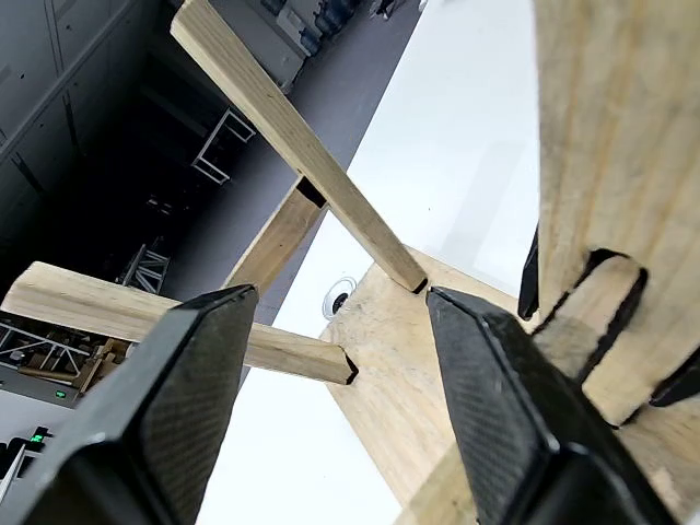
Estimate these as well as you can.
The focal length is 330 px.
For the log: distance between the point at <570, 118> and the point at <421, 343>?
1) 389mm 2) 45mm 3) 190mm 4) 92mm
3)
Tell me the distance from the viewpoint to the point at <439, 81>.
1) 445mm 2) 208mm
1)
the depth at the point at <483, 351>?
1) 133mm 2) 65mm
2)
Please verify whether the lens is less than 330mm from the point at <421, 343>.
1) Yes 2) No
1)
Please tell me the depth of the point at <371, 329> as seen from the camera.
1) 281mm 2) 183mm 3) 660mm 4) 430mm
1)
